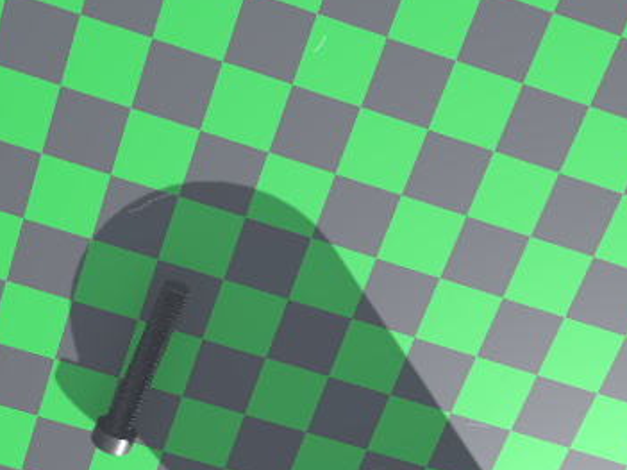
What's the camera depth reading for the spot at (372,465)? It's 9.6 inches away.
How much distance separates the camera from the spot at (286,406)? Its depth is about 9.4 inches.
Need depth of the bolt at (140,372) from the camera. Roughly 8.8 inches.
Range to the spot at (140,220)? The camera is 8.7 inches from the spot at (140,220).
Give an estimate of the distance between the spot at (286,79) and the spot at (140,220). Around 1.6 inches, point to point.
